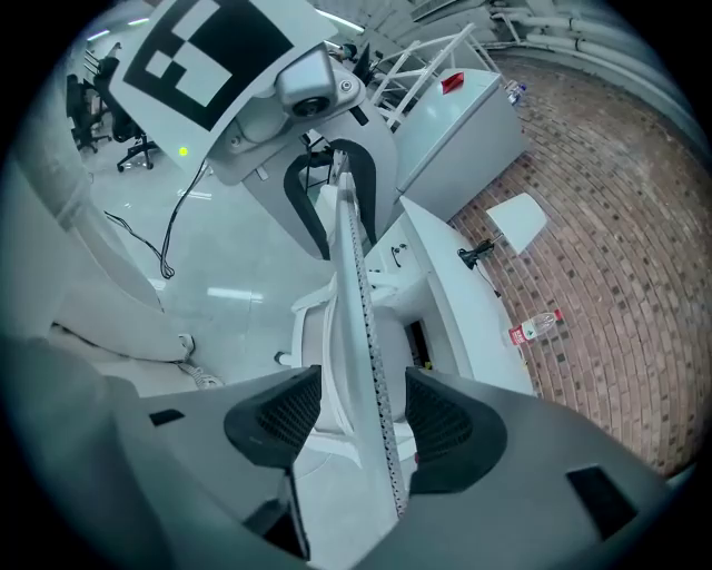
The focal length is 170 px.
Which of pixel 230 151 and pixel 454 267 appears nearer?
pixel 230 151

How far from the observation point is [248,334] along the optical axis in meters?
0.734

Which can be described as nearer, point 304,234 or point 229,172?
point 229,172

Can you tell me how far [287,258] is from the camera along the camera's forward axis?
106.7 centimetres

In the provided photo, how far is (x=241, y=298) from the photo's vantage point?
79.7 cm

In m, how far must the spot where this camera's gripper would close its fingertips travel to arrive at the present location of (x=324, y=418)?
0.424

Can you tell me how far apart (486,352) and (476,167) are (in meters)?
1.037

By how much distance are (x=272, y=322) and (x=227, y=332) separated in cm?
23.2

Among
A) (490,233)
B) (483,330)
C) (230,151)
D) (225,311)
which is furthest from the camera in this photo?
(490,233)

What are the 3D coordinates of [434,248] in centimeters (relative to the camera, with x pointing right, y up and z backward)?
(26.4, 13.0, -54.8)

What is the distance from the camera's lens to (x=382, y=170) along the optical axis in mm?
98

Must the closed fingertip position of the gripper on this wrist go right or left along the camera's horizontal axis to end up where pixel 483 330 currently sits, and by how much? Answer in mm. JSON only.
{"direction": "right", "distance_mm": 404}

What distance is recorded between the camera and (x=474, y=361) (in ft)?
1.162

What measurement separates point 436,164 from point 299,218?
100.2 centimetres

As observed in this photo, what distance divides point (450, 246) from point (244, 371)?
3.549ft

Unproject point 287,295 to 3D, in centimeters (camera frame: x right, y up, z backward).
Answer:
(-41.8, -5.6, -94.6)

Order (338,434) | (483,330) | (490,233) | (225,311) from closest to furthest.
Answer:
(338,434), (483,330), (225,311), (490,233)

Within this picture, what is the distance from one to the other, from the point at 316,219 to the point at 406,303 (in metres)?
0.726

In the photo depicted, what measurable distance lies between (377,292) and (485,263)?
791mm

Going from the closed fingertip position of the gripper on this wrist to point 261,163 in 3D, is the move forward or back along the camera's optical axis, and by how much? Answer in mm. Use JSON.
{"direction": "back", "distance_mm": 27}

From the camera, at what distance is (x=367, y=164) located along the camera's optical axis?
0.318 feet

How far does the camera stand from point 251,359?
68.9 cm

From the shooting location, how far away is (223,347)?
64.0cm

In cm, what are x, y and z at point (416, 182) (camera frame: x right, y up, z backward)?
(33.4, 59.7, -84.5)

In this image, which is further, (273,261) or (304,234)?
(273,261)

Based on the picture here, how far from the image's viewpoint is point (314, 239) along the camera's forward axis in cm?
13.5

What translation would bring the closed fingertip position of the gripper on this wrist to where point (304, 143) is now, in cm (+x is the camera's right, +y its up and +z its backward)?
(-2.6, 13.9, 2.6)
